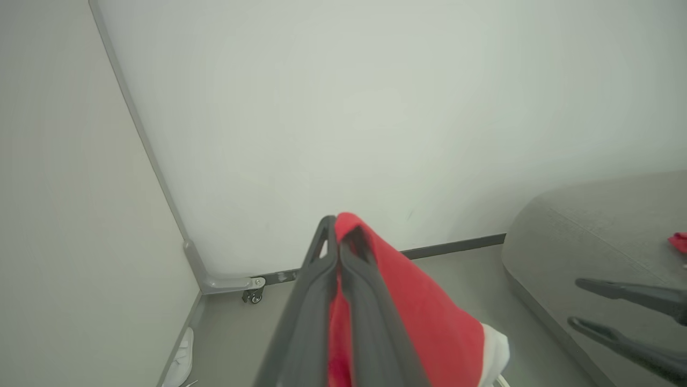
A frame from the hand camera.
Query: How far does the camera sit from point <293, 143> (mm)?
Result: 705 mm
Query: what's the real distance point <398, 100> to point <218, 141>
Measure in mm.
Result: 482 mm
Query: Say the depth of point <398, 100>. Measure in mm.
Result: 696 mm
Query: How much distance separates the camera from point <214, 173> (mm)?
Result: 707 mm
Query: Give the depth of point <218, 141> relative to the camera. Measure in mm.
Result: 673 mm
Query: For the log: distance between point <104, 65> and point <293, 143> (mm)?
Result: 428 mm
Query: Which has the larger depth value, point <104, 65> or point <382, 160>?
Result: point <382, 160>
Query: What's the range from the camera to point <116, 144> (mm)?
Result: 526 mm
